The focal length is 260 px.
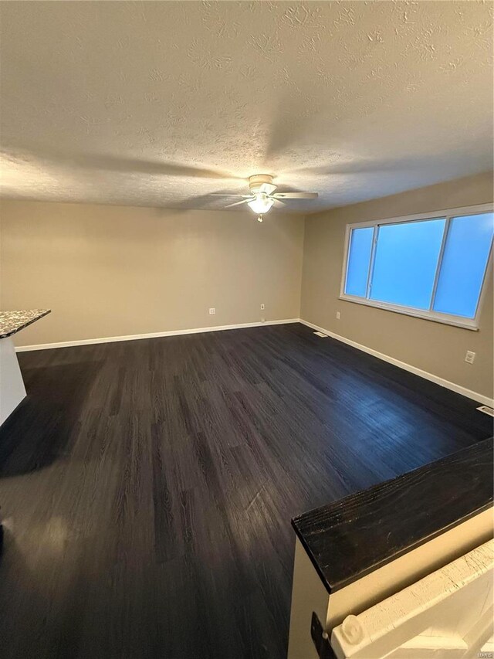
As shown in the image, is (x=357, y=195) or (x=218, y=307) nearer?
(x=357, y=195)

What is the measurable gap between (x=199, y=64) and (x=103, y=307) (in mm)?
3945

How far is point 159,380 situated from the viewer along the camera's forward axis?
10.3 feet

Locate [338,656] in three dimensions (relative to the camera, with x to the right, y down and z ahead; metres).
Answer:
(0.18, 0.63, 0.49)

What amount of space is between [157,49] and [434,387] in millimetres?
3716

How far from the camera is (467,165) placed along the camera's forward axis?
229 cm

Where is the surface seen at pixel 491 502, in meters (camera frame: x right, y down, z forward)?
(0.62, 0.44, 0.65)

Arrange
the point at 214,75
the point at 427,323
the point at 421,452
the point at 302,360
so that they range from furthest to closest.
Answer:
1. the point at 302,360
2. the point at 427,323
3. the point at 421,452
4. the point at 214,75

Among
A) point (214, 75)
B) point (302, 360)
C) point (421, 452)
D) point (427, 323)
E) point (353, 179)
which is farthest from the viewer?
point (302, 360)

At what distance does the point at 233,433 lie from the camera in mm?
2244

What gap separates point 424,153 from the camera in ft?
6.49

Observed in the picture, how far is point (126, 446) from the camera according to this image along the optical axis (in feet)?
6.86

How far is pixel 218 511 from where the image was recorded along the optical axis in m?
1.58

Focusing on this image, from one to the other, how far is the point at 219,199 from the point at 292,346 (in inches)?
97.5

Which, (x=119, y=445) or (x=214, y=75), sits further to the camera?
(x=119, y=445)

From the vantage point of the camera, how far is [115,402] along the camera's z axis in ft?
8.82

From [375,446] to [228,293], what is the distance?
360 centimetres

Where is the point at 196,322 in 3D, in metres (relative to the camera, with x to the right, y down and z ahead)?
(-0.96, -0.13, 4.90)

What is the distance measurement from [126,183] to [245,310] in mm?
3002

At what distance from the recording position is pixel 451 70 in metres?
1.11

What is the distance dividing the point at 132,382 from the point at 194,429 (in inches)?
48.6

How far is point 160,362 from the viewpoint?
3623 mm

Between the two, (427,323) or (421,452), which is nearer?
(421,452)
